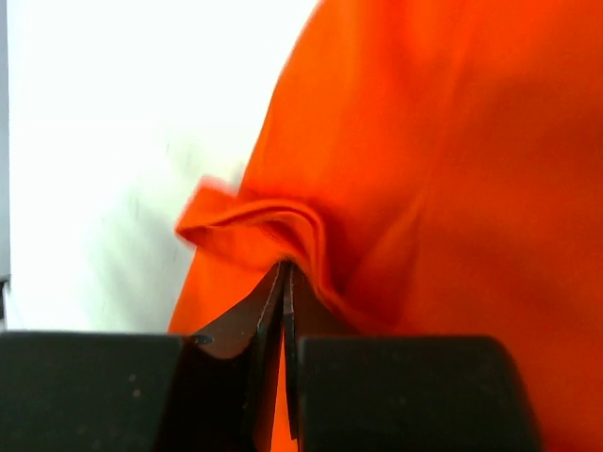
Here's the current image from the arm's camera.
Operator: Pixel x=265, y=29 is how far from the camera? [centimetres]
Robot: ~14.9 centimetres
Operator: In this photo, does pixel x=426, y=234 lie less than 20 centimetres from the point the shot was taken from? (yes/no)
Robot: yes
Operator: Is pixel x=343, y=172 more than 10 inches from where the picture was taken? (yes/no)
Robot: no
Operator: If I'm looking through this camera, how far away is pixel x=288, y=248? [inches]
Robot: ~5.9 inches
